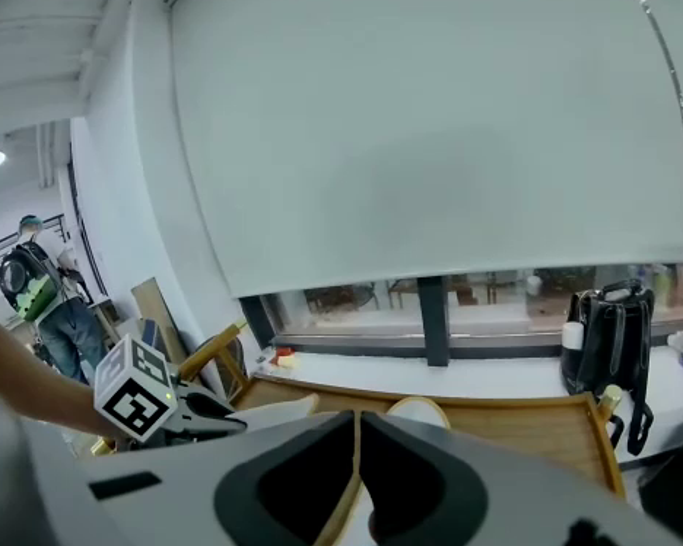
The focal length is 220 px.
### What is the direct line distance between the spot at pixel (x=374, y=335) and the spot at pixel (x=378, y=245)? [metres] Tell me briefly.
Roughly 0.493 m in a straight line.

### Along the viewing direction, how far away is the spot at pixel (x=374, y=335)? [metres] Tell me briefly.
About 0.964 m.

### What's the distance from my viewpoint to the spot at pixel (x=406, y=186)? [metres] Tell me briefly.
Looks like 0.546 m.

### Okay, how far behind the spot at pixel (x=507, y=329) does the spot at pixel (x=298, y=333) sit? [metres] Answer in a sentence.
My estimate is 0.480 m.

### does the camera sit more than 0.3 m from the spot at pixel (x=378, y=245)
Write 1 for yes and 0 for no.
1

